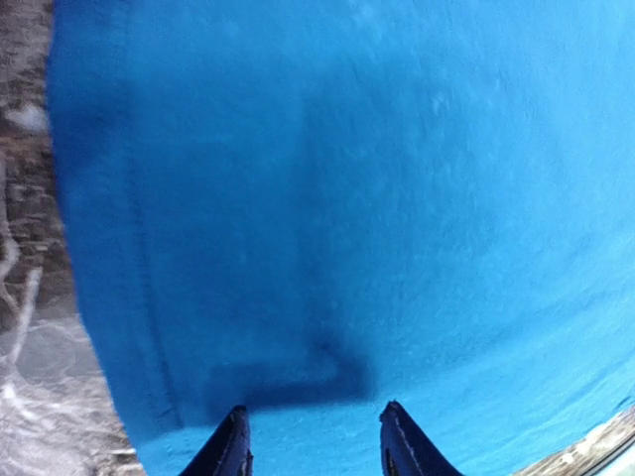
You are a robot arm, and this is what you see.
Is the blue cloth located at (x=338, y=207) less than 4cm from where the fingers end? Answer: no
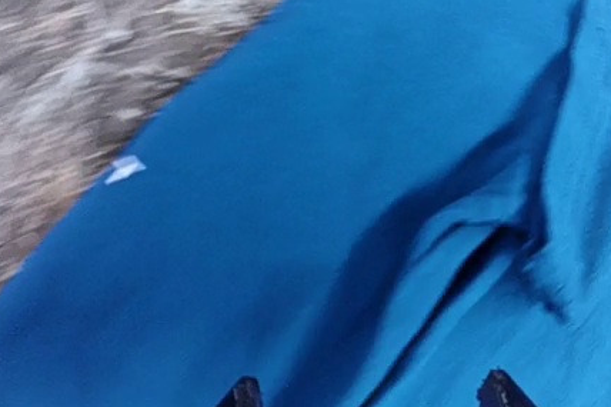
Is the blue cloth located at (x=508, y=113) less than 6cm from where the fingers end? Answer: no
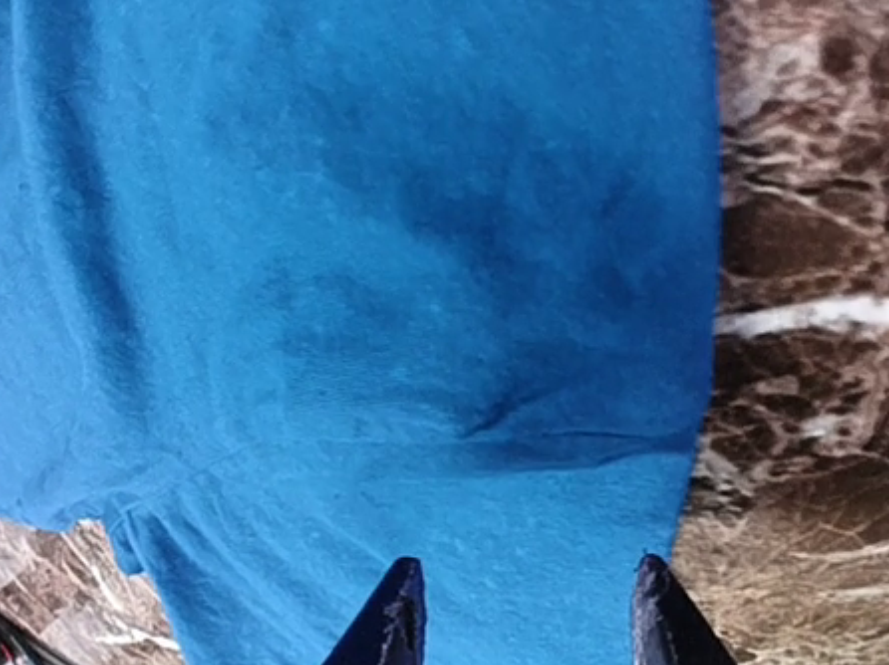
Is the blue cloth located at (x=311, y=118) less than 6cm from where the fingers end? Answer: no
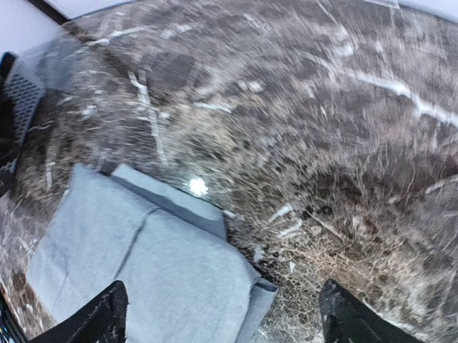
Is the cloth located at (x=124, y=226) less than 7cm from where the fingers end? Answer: no
